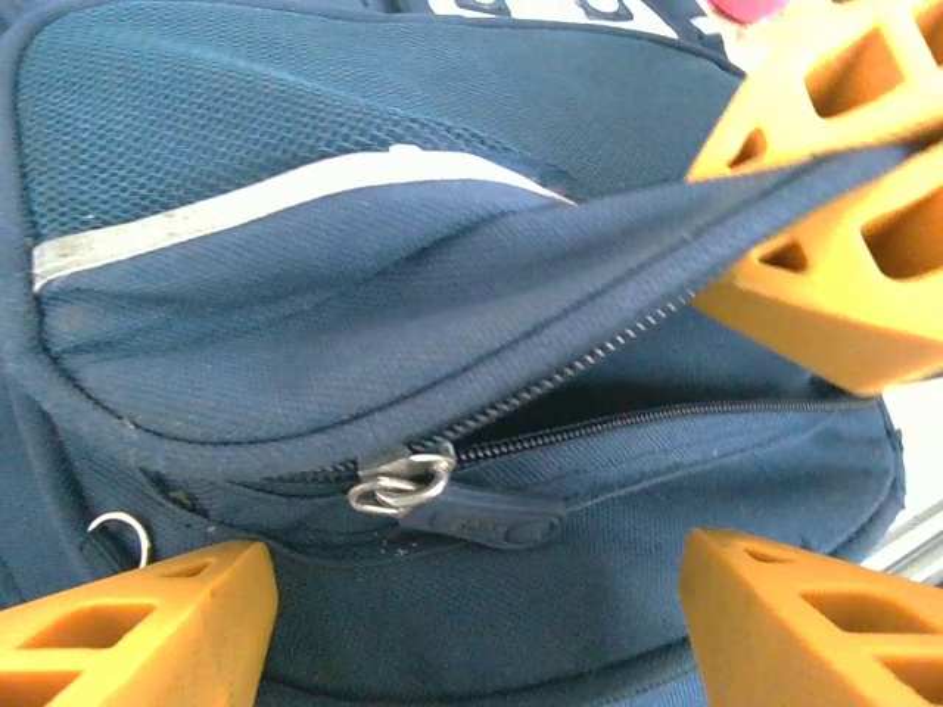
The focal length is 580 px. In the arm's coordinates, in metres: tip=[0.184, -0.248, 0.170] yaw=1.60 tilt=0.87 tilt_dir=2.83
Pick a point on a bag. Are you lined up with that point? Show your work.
Bag: pixel (313, 242)
Going straight down, the gripper lands at: (444, 558)
Error right in the picture: about -0.032 m
Error up in the picture: about 0.042 m
Picture right, in the arm's axes = (cos(yaw), sin(yaw)) = (cos(1.60), sin(1.60)) = (-0.029, 1.000)
Picture up, in the arm's axes = (-sin(yaw), cos(yaw)) = (-1.000, -0.029)
Move = error right * picture right + error up * picture up = -0.032 * (-0.029, 1.000) + 0.042 * (-1.000, -0.029) = (-0.041, -0.033) m
Target = tip + move = (0.184, -0.248) + (-0.041, -0.033) = (0.143, -0.281) m
Length of the move = sqrt((-0.041)^2 + (-0.033)^2) = 0.053 m
Lined up (within 0.02 m)? 0.053 >= 0.02, so no
